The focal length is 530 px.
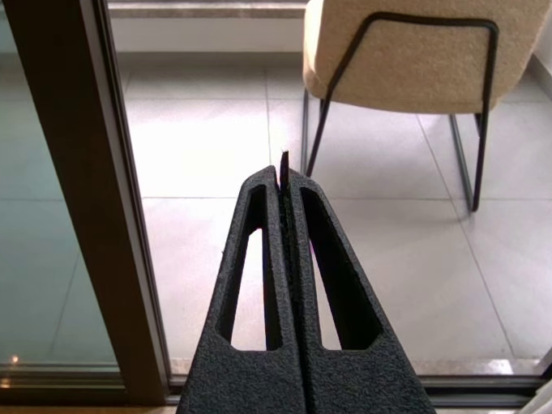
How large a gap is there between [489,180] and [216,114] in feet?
3.288

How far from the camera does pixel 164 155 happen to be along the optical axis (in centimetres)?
186.1

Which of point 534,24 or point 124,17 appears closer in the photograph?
point 534,24

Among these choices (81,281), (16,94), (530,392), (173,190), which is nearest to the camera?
(16,94)

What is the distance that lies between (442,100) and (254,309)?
74.0cm

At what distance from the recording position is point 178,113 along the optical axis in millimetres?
2040

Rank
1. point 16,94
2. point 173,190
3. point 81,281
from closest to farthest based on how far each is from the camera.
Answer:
point 16,94
point 81,281
point 173,190

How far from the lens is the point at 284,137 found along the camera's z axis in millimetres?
1961

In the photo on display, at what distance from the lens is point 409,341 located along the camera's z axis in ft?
4.382

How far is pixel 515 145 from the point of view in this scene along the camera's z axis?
196.0 centimetres

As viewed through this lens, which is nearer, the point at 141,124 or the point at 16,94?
the point at 16,94

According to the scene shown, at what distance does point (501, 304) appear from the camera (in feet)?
4.700

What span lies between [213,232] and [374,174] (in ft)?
1.950

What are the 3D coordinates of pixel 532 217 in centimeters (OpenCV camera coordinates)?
(78.6, 3.4, 168.9)

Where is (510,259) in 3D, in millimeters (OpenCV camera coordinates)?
(663, 152, 1554)

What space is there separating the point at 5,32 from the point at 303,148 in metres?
1.448

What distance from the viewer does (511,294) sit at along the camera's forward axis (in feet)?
4.781

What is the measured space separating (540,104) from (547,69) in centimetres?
19.9

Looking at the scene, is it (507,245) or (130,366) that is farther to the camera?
(507,245)

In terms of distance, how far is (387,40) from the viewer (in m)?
1.296

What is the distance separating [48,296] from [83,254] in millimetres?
182

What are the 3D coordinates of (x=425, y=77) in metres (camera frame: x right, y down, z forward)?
(0.373, -0.327, 1.374)

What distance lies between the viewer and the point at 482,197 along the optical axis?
1.751m
